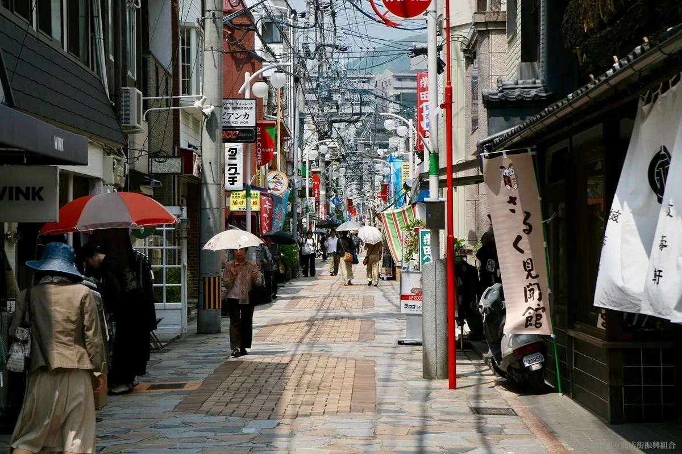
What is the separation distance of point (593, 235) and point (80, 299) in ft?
18.1

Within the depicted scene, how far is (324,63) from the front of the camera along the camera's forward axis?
113 ft

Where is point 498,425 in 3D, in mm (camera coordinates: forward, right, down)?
(9031, 1634, 2066)

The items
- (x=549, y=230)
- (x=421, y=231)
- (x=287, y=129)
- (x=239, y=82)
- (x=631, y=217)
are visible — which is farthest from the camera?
(x=287, y=129)

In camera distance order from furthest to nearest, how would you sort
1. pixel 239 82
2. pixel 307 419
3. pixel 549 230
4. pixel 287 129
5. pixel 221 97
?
1. pixel 287 129
2. pixel 239 82
3. pixel 221 97
4. pixel 549 230
5. pixel 307 419

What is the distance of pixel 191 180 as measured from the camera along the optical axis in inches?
968

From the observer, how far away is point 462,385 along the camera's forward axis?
11688mm

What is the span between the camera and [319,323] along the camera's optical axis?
1967cm

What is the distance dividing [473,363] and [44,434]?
8584 millimetres

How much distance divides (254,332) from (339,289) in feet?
41.8

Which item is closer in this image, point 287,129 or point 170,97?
point 170,97

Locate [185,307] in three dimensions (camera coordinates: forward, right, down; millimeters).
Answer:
(17344, -3105, 1606)

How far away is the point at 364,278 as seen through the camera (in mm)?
38375

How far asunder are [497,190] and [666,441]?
3398mm

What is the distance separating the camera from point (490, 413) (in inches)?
382

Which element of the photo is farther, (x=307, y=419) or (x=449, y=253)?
(x=449, y=253)

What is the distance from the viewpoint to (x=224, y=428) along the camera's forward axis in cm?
883

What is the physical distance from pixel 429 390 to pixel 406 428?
2424 mm

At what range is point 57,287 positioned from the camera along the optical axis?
22.1 feet

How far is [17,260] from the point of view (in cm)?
1196

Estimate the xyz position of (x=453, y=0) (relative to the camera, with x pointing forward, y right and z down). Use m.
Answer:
(26.94, 3.50, -7.04)

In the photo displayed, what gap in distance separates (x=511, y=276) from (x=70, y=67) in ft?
26.2

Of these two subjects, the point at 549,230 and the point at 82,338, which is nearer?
the point at 82,338
